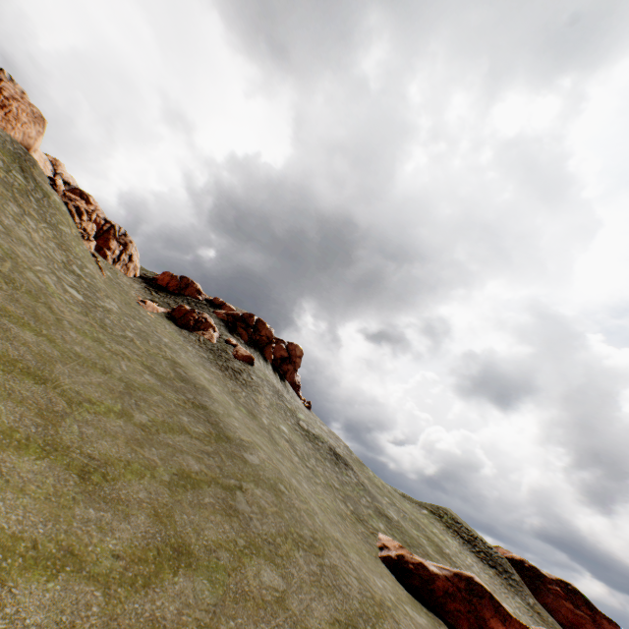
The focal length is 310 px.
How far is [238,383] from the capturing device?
106 ft

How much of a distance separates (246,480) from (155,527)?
19.8 feet

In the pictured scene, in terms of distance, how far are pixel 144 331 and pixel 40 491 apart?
777 inches

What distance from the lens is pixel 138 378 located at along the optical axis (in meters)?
16.3

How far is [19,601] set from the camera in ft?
16.0

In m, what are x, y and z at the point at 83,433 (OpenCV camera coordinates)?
(-7.05, 3.64, 9.59)

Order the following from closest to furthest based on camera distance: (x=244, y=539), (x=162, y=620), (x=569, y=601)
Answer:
(x=162, y=620), (x=244, y=539), (x=569, y=601)

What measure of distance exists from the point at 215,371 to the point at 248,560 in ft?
73.5

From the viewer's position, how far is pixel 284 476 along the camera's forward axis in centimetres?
1773

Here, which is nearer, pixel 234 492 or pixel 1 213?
pixel 234 492

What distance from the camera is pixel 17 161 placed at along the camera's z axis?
87.2 feet

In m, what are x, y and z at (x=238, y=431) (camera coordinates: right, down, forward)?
(-4.56, 7.03, 18.81)

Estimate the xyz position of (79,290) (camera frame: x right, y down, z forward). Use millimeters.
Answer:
(-15612, -1597, 20859)

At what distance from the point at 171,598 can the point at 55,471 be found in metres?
4.09

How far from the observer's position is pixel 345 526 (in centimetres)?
2119

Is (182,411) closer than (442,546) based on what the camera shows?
Yes

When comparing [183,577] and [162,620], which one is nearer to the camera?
[162,620]

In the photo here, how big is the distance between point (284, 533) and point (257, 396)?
20.7m

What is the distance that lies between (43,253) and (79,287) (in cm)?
278

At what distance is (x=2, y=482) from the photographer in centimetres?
630

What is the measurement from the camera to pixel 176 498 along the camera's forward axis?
1018cm

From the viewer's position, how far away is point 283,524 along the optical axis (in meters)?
13.1

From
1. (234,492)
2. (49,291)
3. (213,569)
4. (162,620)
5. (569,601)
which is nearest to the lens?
(162,620)
